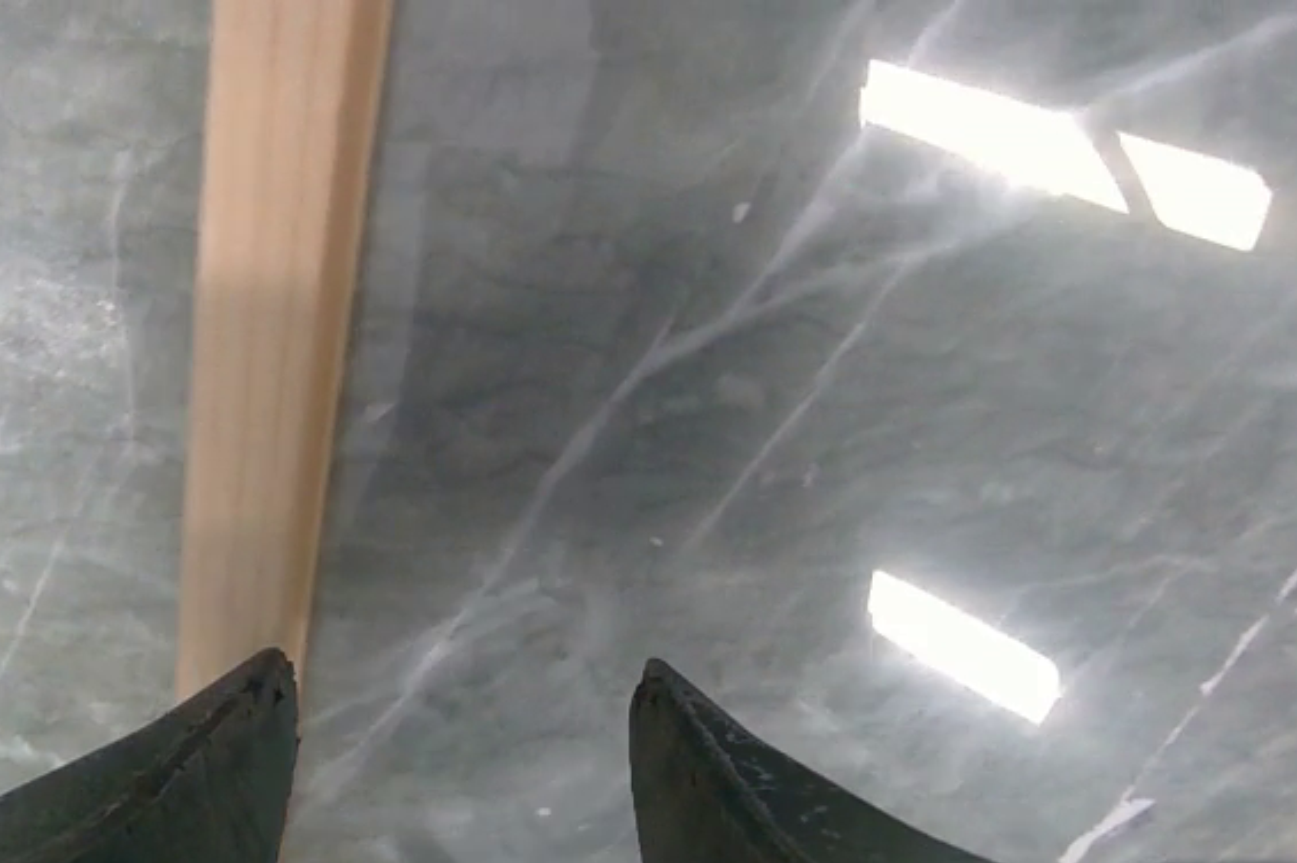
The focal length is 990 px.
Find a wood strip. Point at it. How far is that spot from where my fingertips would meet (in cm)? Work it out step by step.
Where the fingertips would meet: at (461, 674), depth ≈ 14.9 cm
Wood strip: at (299, 47), depth ≈ 12.5 cm
Forward = object depth - fingertip depth = 12.5 - 14.9 = -2.4 cm
Right of the fingertips ≈ -2.0 cm
Down from the fingertips ≈ -8.2 cm
Total distance = sqrt(forward^2 + right^2 + down^2) = sqrt((-2.4)^2 + (-2.0)^2 + (-8.2)^2) = 8.8 cm
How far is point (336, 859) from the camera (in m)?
0.21
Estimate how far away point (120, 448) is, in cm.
15.1
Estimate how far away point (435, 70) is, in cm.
13.0
